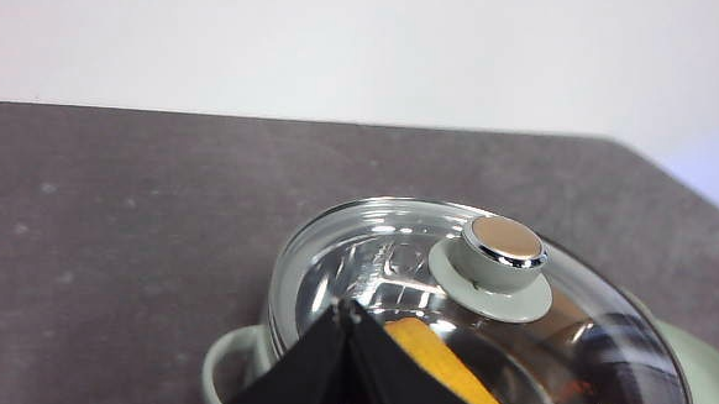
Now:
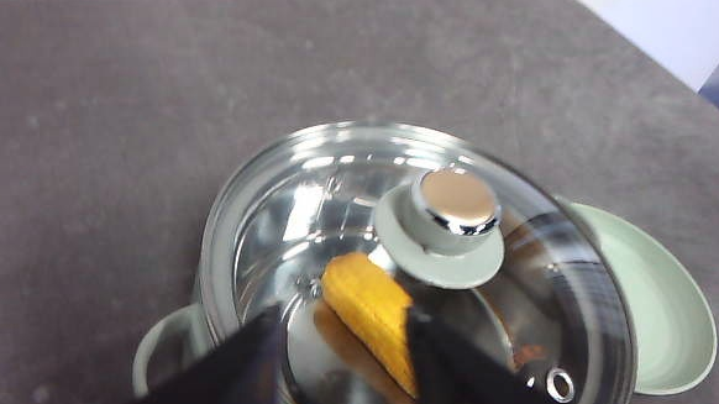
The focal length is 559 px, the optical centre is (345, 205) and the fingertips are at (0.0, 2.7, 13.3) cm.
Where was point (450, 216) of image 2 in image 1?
[499, 251]
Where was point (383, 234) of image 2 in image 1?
[437, 274]
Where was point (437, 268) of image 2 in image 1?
[488, 302]
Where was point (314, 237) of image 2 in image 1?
[373, 308]
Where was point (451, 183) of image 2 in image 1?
[500, 225]
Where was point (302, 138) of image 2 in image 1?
[362, 206]
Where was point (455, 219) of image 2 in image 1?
[504, 253]
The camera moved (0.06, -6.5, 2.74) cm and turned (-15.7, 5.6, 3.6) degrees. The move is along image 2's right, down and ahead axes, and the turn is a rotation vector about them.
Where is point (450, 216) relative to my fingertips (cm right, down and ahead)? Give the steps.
In image 1: (499, 251)
Lens distortion: small
Without the rotation = (499, 251) rotated by (15.7, -5.6, -3.6) degrees = (441, 89)
Parallax in y = 89 − 216 = -127 px
Pixels from centre = 89 − 205 = -116 px
Depth = (focal length × move down − pixels from centre × move ahead) ÷ parallax = (559 × (-6.5) − (-116) × 2.74) ÷ (-127) = (-3633.5 − (-317.84)) ÷ (-127) = -3315.66 ÷ (-127) = 26.1 cm
Right of the camera = (x − centre x) × depth ÷ focal length = (450 − 345) × 26.1 ÷ 559 = 4.9 cm
Down from the camera = (y − centre y) × depth ÷ focal length = (216 − 205) × 26.1 ÷ 559 = 0.5 cm
Offset = (right, down, depth) − fingertips = (4.9, 0.5, 26.1) − (0.0, 2.7, 13.3) = (4.9, -2.2, 12.8) cm
Would the fingertips close on that exact spot? no
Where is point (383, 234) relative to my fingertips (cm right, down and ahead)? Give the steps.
In image 1: (437, 274)
Lens distortion: small
Without the rotation = (437, 274) rotated by (15.7, -5.6, -3.6) degrees = (381, 116)
Parallax in y = 116 − 234 = -118 px
Pixels from centre = 116 − 205 = -89 px
Depth = (focal length × move down − pixels from centre × move ahead) ÷ parallax = (559 × (-6.5) − (-89) × 2.74) ÷ (-118) = (-3633.5 − (-243.86)) ÷ (-118) = -3389.64 ÷ (-118) = 28.7 cm
Right of the camera = (x − centre x) × depth ÷ focal length = (383 − 345) × 28.7 ÷ 559 = 2.0 cm
Down from the camera = (y − centre y) × depth ÷ focal length = (234 − 205) × 28.7 ÷ 559 = 1.5 cm
Offset = (right, down, depth) − fingertips = (2.0, 1.5, 28.7) − (0.0, 2.7, 13.3) = (2.0, -1.2, 15.4) cm
Would the fingertips close on that exact spot? no
